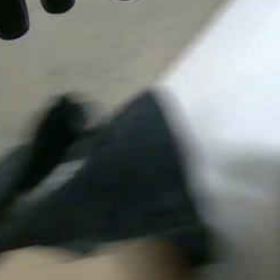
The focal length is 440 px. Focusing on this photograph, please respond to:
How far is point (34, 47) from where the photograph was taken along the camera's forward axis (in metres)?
0.500

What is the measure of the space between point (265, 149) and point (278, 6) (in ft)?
0.660

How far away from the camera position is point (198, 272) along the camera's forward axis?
0.664ft

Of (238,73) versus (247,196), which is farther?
(238,73)

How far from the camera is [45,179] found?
26.0 cm

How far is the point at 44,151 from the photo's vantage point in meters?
0.265

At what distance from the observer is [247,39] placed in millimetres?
388

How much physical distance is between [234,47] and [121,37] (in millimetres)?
166

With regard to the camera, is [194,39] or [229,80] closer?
[229,80]

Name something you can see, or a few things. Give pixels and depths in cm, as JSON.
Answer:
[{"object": "black garment", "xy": [116, 179], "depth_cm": 24.9}]

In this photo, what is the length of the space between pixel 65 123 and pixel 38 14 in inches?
10.74

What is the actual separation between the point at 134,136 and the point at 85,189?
0.053 metres

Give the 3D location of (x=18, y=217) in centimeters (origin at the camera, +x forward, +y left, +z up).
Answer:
(23.9, 6.6, -4.3)

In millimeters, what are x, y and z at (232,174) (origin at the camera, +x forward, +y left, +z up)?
(244, -51, -19)

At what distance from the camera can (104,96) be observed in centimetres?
52.8

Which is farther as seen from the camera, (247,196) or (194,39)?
(194,39)

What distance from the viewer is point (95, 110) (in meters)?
0.526

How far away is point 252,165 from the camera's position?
0.236 metres
